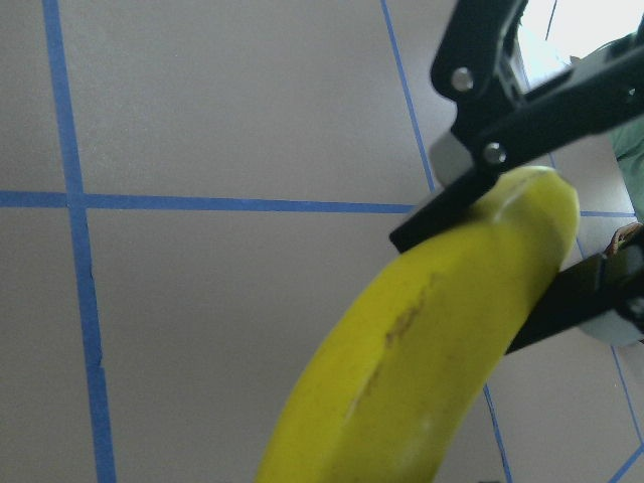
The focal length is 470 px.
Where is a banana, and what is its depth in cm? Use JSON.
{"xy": [378, 403], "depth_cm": 11.2}
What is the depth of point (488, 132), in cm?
11.9
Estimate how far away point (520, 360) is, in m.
0.58
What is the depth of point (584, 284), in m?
0.14
